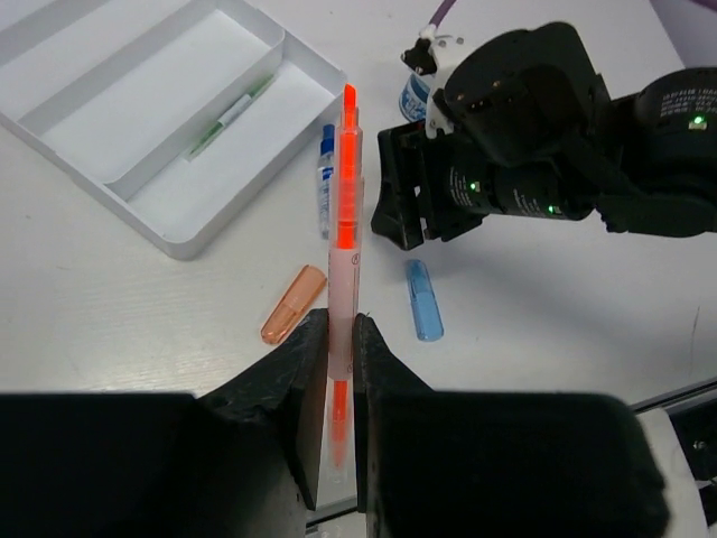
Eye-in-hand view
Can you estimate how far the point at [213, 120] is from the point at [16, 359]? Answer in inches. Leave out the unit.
11.0

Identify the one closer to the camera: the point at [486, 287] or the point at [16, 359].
point at [16, 359]

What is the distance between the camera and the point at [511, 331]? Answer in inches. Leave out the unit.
18.8

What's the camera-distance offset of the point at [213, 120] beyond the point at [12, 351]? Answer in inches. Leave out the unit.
4.0

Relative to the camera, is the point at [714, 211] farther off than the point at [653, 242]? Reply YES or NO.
NO

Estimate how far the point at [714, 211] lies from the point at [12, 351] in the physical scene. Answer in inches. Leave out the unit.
19.1

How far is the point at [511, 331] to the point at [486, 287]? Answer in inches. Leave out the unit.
2.1

